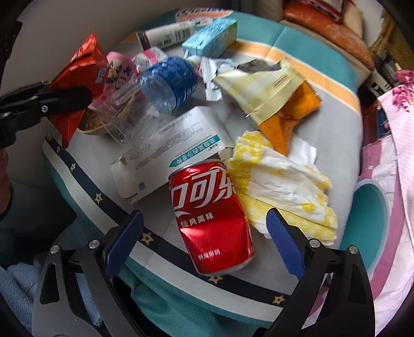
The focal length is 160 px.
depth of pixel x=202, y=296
5.4 inches
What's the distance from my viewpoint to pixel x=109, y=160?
7.6 inches
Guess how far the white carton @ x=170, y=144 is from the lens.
6.4 inches
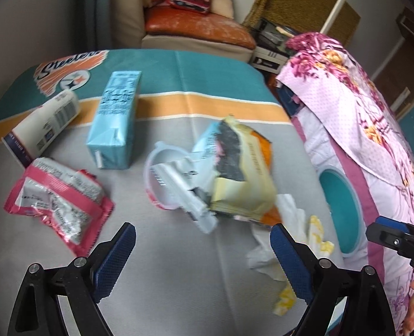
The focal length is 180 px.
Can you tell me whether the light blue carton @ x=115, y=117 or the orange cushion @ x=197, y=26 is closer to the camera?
the light blue carton
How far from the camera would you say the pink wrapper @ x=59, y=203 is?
4.7 inches
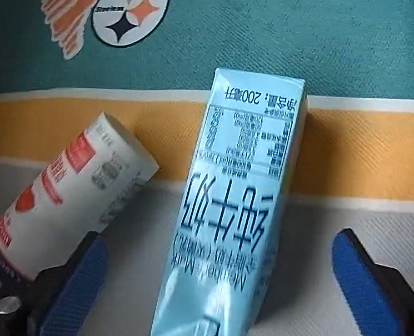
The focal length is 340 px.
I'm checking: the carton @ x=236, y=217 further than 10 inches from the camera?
nope
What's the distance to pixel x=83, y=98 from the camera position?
8.4 inches
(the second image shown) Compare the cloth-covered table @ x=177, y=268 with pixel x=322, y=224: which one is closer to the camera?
the cloth-covered table @ x=177, y=268
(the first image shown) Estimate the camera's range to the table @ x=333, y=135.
6.6 inches
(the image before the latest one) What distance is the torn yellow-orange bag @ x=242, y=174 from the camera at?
5.7 inches
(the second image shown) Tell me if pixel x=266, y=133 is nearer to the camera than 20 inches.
yep
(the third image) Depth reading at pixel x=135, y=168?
6.5 inches
